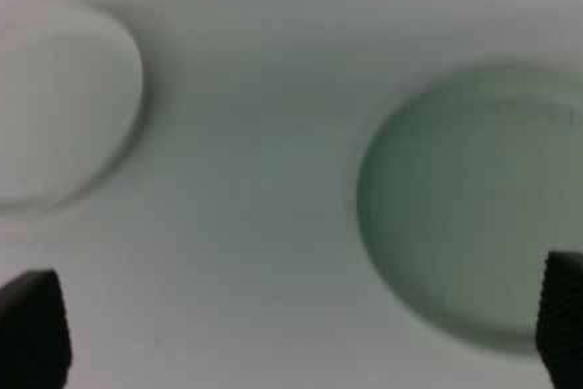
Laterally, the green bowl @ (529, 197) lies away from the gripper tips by 14.6 centimeters to the right.
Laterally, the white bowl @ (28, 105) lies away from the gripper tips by 20.5 centimeters to the left.
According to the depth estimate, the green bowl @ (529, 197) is 37.1 centimeters from the camera.
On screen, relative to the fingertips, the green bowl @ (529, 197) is higher.
